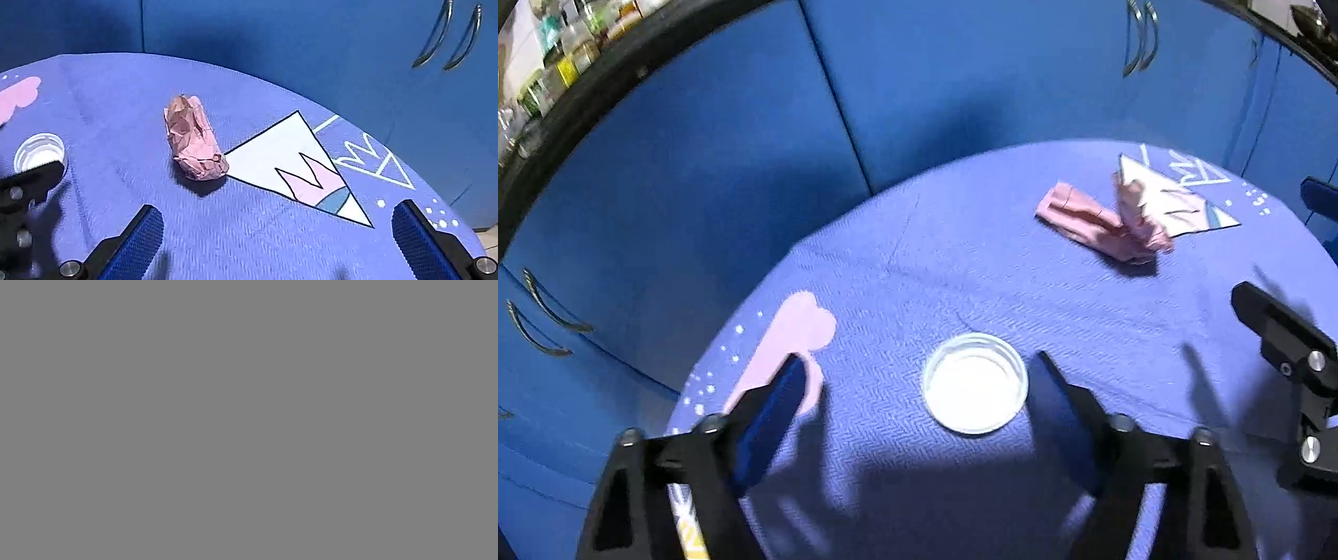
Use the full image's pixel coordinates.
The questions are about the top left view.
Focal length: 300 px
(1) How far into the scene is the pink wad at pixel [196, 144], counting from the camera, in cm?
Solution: Approx. 16.8 centimeters
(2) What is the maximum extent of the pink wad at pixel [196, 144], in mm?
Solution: Approx. 51 millimeters
